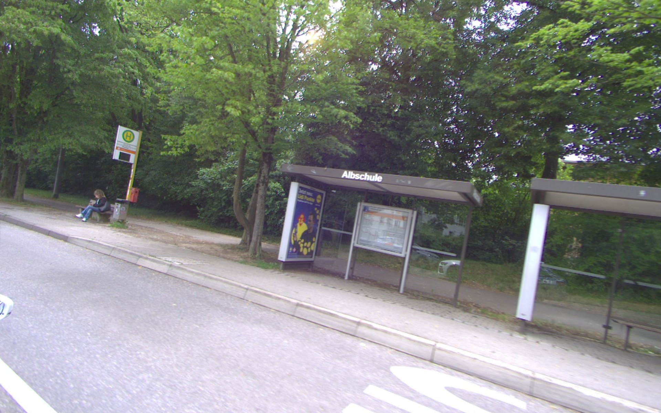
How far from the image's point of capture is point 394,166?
13473mm

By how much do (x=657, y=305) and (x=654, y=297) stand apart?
39cm

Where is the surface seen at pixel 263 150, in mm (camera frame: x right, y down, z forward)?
(-2247, -2045, 11131)

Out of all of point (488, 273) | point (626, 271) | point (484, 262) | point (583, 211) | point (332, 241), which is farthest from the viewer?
point (332, 241)

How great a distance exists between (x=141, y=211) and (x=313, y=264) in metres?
18.6

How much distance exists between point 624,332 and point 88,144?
2011 cm

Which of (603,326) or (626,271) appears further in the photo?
(626,271)

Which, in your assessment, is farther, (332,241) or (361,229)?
(332,241)

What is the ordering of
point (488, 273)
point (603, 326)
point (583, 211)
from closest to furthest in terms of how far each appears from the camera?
1. point (583, 211)
2. point (603, 326)
3. point (488, 273)

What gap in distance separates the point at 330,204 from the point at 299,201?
673 cm

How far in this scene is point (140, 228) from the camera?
13.5 m

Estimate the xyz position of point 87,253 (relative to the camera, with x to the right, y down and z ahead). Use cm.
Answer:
(-533, 80, 742)

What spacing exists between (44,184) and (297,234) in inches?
1326

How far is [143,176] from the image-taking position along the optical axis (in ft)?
71.7

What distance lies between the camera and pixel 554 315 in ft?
26.0

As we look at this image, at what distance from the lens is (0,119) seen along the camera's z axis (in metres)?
17.1

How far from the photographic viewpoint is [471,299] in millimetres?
8400

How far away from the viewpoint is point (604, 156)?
8.99 m

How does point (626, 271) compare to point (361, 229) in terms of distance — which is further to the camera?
point (626, 271)

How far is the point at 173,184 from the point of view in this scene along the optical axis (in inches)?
799

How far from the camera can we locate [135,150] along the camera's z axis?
41.1 feet

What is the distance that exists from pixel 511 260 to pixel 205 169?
16685 millimetres

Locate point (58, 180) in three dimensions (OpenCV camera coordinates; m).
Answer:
(-22.86, -2.83, 28.40)
